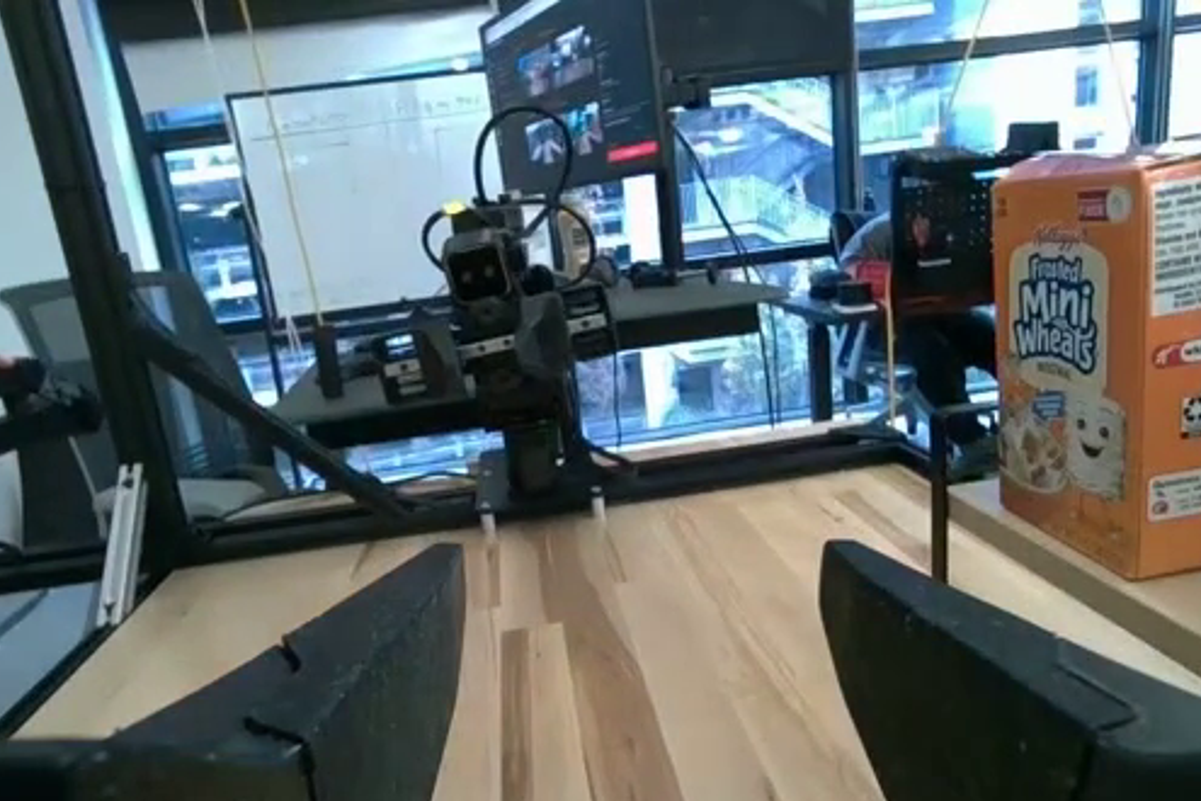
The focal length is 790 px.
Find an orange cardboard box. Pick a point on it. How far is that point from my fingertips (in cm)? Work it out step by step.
Where the fingertips would meet: pixel (654, 572), depth ≈ 10.9 cm
Orange cardboard box: pixel (1141, 239), depth ≈ 20.8 cm
Ahead = object depth - fingertip depth = 20.8 - 10.9 = 9.9 cm
Right of the fingertips ≈ 14.0 cm
Down from the fingertips ≈ -7.2 cm
Total distance = √(ahead² + right² + down²) = √(9.9² + 14.0² + (-7.2)²) = 18.6 cm
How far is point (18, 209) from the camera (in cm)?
275.5
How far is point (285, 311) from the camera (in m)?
3.440
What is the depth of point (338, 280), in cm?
340.5
